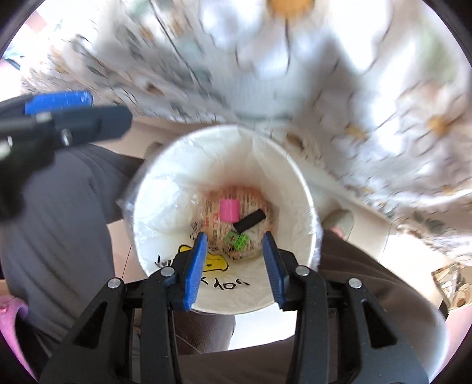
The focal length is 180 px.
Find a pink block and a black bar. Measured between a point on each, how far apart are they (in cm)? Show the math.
Pink block: pixel (229, 210), depth ≈ 43.8 cm
Black bar: pixel (249, 224), depth ≈ 46.3 cm
Offset in the image plane ≈ 6.6 cm
Depth offset = 46.3 - 43.8 = 2.5 cm
Total distance = √(offset in the image plane² + depth offset²) = √(6.6² + 2.5²) = 7.1 cm
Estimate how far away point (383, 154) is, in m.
0.084
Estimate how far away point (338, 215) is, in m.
0.424
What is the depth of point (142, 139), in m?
0.573
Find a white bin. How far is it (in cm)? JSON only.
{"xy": [153, 188], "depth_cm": 25.0}
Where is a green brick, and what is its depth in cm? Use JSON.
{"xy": [239, 242], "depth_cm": 46.1}
